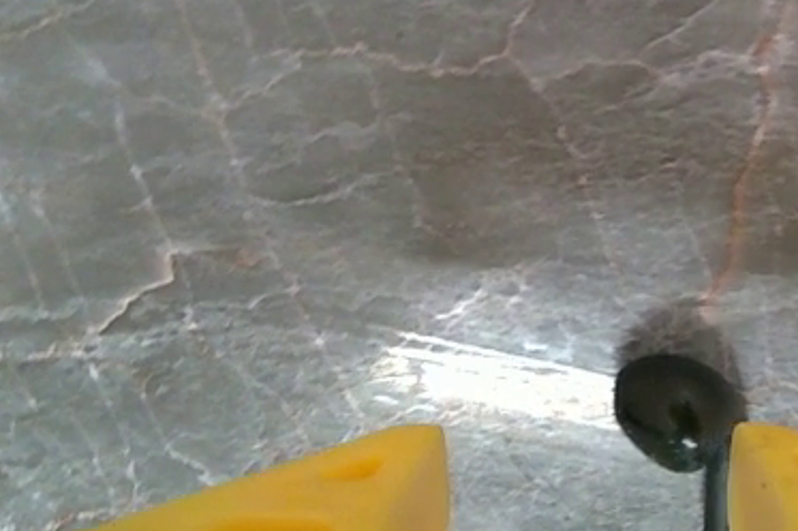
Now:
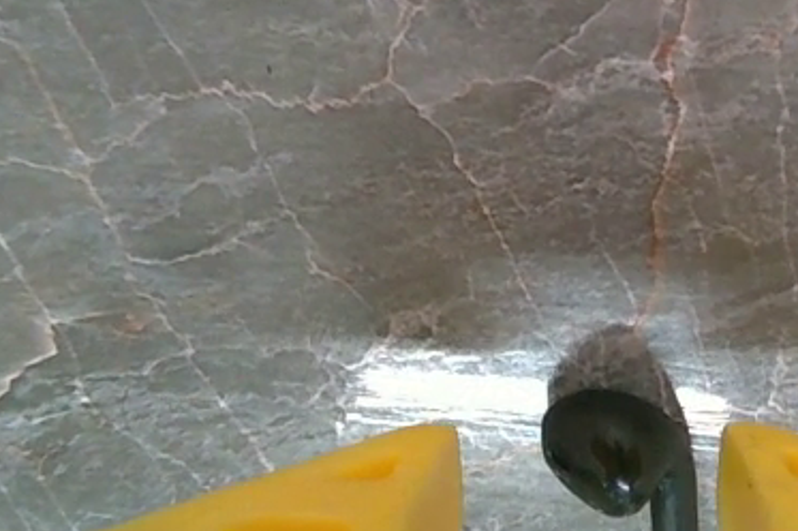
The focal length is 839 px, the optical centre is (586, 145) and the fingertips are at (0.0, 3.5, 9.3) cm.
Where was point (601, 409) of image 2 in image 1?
[669, 374]
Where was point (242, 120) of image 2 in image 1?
[369, 80]
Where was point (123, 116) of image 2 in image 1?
[261, 68]
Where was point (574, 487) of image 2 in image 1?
[641, 442]
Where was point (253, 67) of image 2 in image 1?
[385, 32]
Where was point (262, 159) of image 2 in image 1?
[382, 117]
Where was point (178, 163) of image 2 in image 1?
[306, 115]
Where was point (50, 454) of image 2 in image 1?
[154, 375]
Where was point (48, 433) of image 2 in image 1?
[155, 355]
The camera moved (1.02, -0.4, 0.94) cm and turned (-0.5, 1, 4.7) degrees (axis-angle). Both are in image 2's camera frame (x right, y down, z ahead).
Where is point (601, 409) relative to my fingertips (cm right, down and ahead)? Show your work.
In image 1: (669, 374)
Lens distortion: small
Corrected for the turn = (669, 374) rotated by (0.5, -1, -4.7) degrees = (672, 359)
Shift in x = 672 - 601 = 71 px
Pixels from centre = 672 - 586 = 86 px
Depth = (focal length * move right - pixels from centre * move ahead) / shift = (839 * 1.02 - 86 * 0.94) / 71 = (855.78 - 80.84) / 71 = 774.94 / 71 = 10.9 cm
Right of the camera = (x - centre x) * depth / focal length = (601 - 586) * 10.9 / 839 = 0.2 cm
Down from the camera = (y - centre y) * depth / focal length = (409 - 145) * 10.9 / 839 = 3.4 cm
Offset = (right, down, depth) - fingertips = (0.2, 3.4, 10.9) - (0.0, 3.5, 9.3) = (0.2, -0.1, 1.6) cm
Between the fingers? maybe
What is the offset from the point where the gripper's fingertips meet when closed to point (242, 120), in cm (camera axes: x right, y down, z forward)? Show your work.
In image 1: (369, 80)
Lens distortion: small
Corrected for the turn = (369, 80) rotated by (0.5, -1, -4.7) degrees = (348, 91)
Shift in x = 348 - 242 = 106 px
Pixels from centre = 348 - 586 = -238 px
Depth = (focal length * move right - pixels from centre * move ahead) / shift = (839 * 1.02 - (-238) * 0.94) / 106 = (855.78 - (-223.72)) / 106 = 1079.5 / 106 = 10.2 cm
Right of the camera = (x - centre x) * depth / focal length = (242 - 586) * 10.2 / 839 = -4.2 cm
Down from the camera = (y - centre y) * depth / focal length = (120 - 145) * 10.2 / 839 = -0.3 cm
Offset = (right, down, depth) - fingertips = (-4.2, -0.3, 10.2) - (0.0, 3.5, 9.3) = (-4.2, -3.8, 0.9) cm
Between the fingers? no
